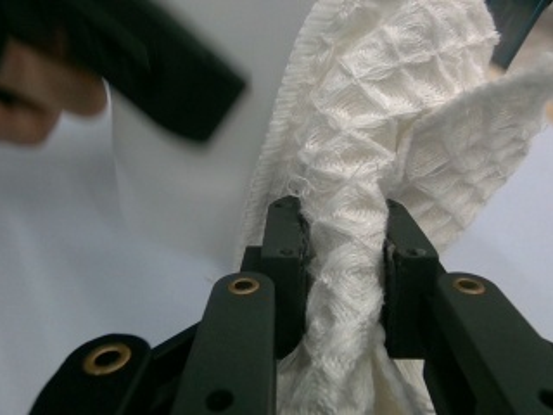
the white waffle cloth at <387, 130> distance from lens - 0.096 m.
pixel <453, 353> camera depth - 0.062 m.
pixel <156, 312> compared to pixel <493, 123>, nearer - Pixel <493, 123>.
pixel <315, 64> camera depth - 0.104 m.
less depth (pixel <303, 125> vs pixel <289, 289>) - Pixel <289, 289>.
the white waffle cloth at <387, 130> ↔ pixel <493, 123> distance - 0.037 m.
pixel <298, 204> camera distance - 0.101 m.
